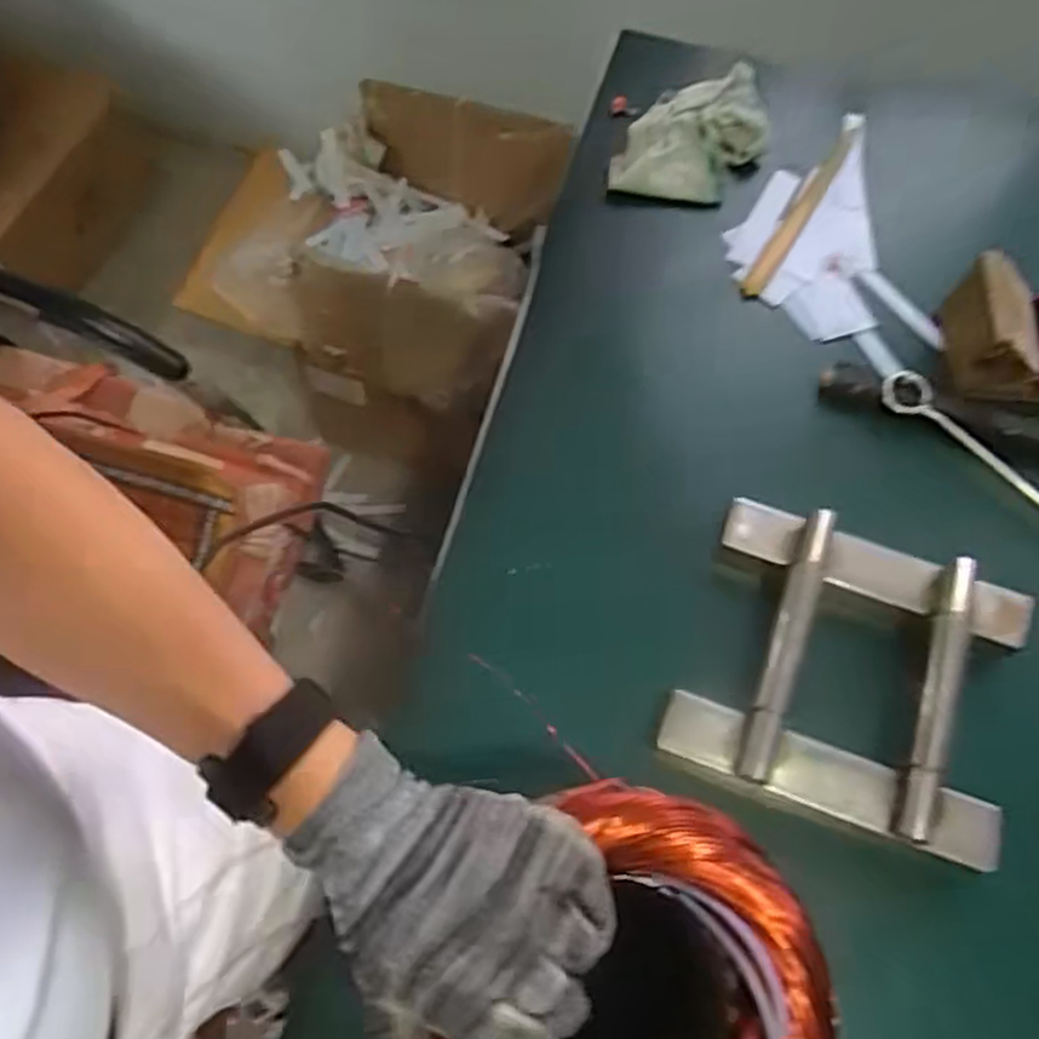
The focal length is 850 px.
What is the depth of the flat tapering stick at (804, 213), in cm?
70.4
